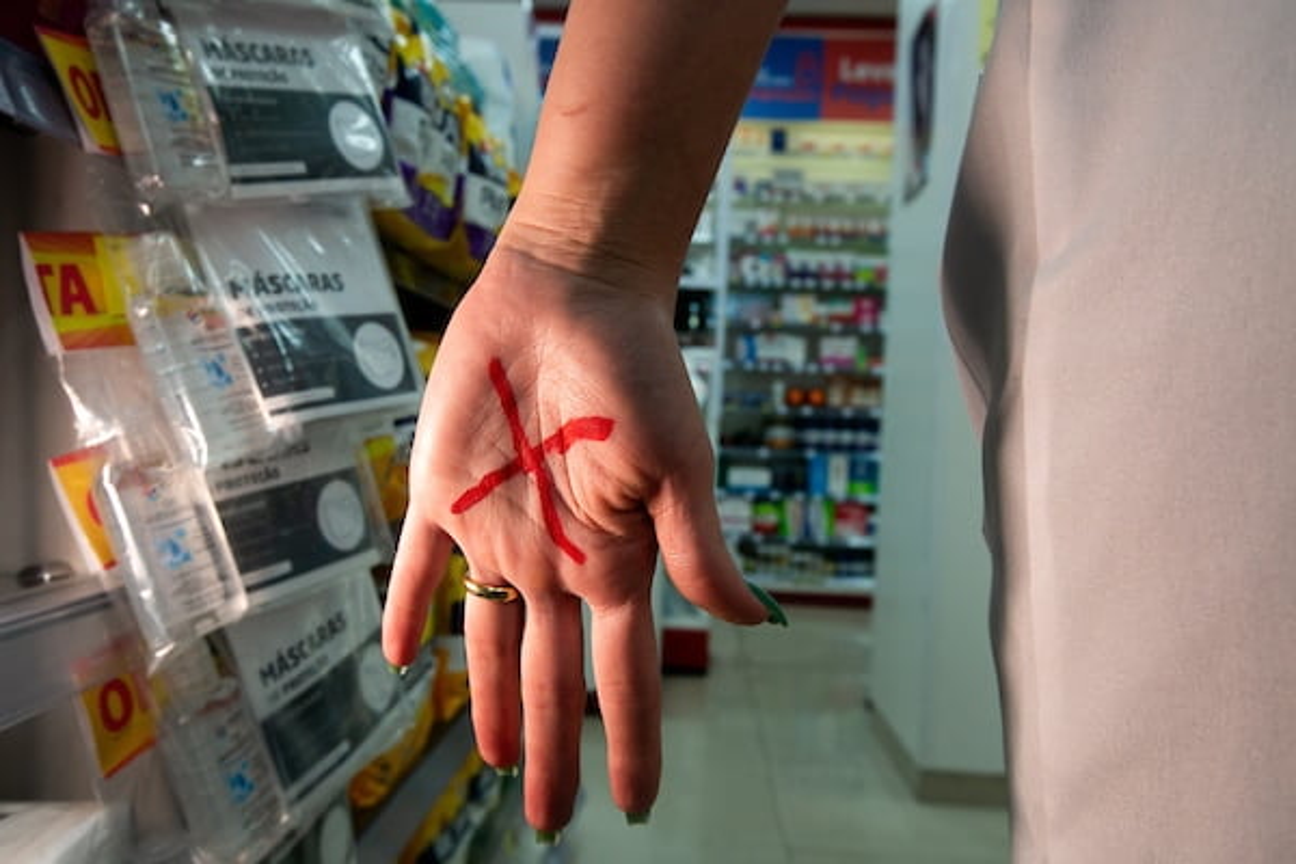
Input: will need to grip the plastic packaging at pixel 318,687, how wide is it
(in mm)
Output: 129 millimeters
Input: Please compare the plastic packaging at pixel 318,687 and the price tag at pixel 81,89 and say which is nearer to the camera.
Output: the price tag
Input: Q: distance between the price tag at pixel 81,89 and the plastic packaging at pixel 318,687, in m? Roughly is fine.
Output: 0.35 meters
